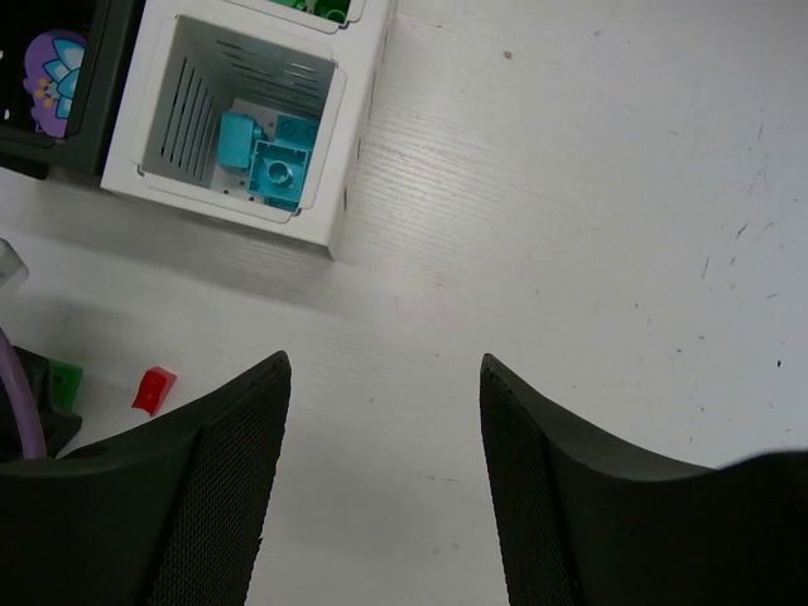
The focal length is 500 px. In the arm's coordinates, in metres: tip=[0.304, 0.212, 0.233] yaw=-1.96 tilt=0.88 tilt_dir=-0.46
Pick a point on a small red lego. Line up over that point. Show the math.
Small red lego: pixel (158, 381)
Spot straight below the gripper: (370, 330)
Gap right in the image ~ -0.147 m
Gap up in the image ~ -0.035 m
Image right, in the arm's axes = (cos(yaw), sin(yaw)) = (cos(-1.96), sin(-1.96)) = (-0.379, -0.925)
Image up, in the arm's axes = (-sin(yaw), cos(yaw)) = (0.925, -0.379)
Move = gap right * image right + gap up * image up = -0.147 * (-0.379, -0.925) + (-0.035) * (0.925, -0.379) = (0.023, 0.149) m
Target = tip + move = (0.304, 0.212) + (0.023, 0.149) = (0.327, 0.361) m
Distance to move = sqrt(0.023**2 + 0.149**2) = 0.151 m
Lined up before the move (within 0.02 m)? 0.151 >= 0.02, so no
